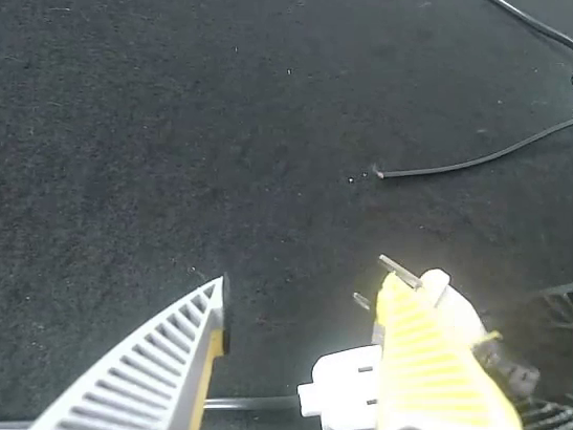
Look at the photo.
Q: If you measured straight from the spot at pixel (366, 362) to the spot at pixel (147, 132) with a ruler, what would you get in mm?
A: 165 mm
Q: Depth reading at the white corded socket located at (342, 395) in mm?
A: 180 mm
Q: I'd like the distance from the camera to the spot at pixel (38, 316). [mm]
A: 196 mm
Q: Estimate depth: the spot at pixel (147, 132). [mm]
A: 259 mm
Q: Is it the case that the spot at pixel (486, 197) is closer to the camera than the spot at pixel (25, 426)? Reply YES or NO.
A: NO
Q: camera to the spot at pixel (7, 348) distance pls
[mm]
A: 187 mm
Q: Range to the spot at pixel (366, 362) in mm?
A: 185 mm
